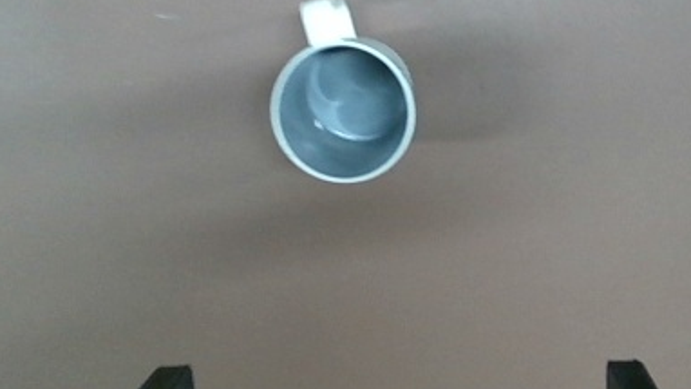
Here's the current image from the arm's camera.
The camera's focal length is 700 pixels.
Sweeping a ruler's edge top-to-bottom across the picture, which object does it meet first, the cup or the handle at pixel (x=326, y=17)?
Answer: the handle
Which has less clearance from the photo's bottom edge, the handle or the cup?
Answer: the cup
